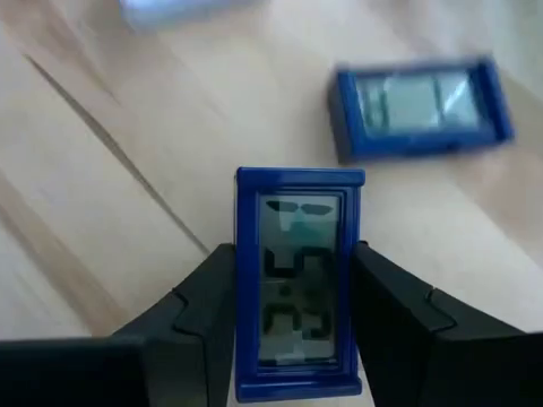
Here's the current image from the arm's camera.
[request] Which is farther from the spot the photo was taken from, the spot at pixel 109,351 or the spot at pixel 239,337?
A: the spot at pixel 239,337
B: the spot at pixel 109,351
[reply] A
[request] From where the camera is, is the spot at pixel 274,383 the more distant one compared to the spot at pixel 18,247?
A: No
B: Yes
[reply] A
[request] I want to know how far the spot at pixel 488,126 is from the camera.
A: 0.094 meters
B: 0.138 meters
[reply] B
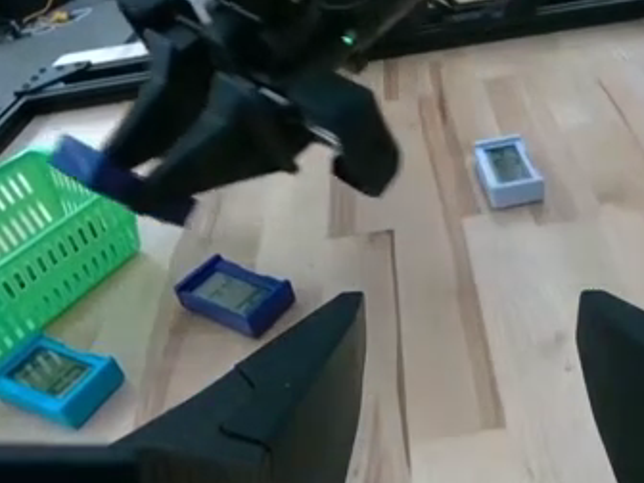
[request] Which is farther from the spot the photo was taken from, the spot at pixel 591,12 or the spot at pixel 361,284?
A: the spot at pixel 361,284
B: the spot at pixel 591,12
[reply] B
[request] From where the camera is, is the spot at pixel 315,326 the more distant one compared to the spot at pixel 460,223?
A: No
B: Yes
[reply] A
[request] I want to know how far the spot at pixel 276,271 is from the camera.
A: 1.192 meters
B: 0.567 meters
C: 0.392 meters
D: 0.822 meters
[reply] C
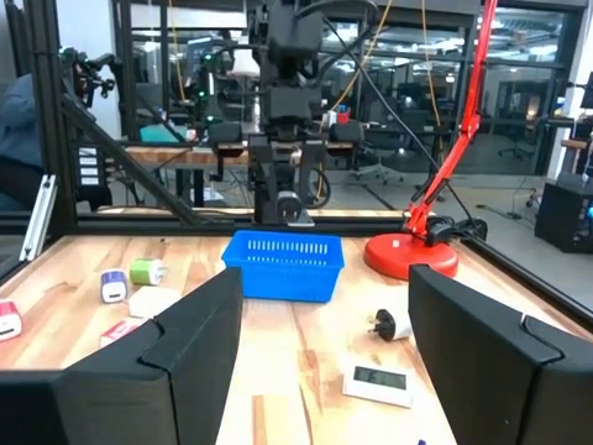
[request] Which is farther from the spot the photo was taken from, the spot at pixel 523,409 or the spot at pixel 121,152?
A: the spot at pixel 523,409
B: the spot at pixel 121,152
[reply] B
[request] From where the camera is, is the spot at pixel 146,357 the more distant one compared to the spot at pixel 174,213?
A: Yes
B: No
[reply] B
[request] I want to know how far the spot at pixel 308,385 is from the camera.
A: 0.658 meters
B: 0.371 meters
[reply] B
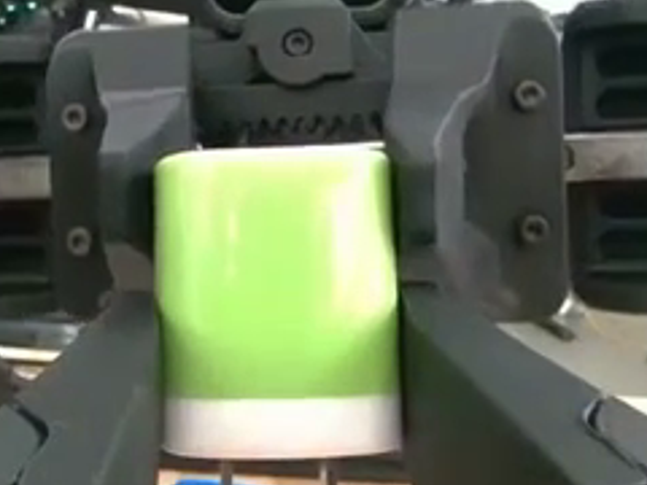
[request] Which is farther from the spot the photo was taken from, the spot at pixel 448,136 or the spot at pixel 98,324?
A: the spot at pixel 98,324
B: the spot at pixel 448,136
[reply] B
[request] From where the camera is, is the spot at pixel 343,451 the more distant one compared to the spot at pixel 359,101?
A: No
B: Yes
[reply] A
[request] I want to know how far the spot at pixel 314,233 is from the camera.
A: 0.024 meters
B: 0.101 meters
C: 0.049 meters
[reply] B
